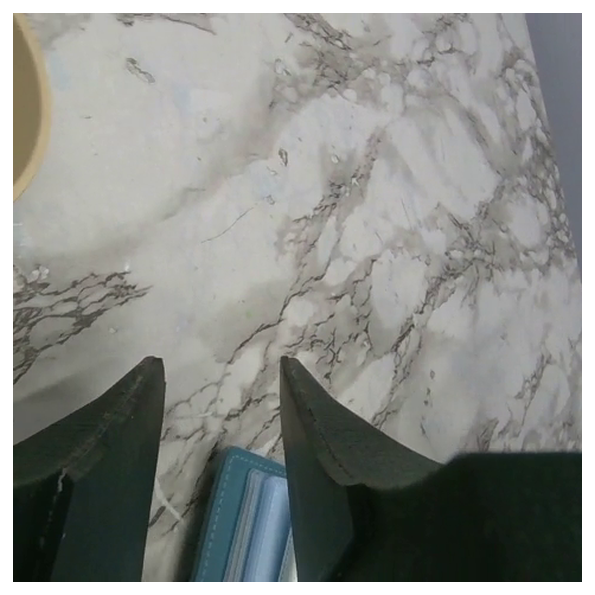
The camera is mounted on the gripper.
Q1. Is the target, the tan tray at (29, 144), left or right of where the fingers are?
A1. The answer is left.

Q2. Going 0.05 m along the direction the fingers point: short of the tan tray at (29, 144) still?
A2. no

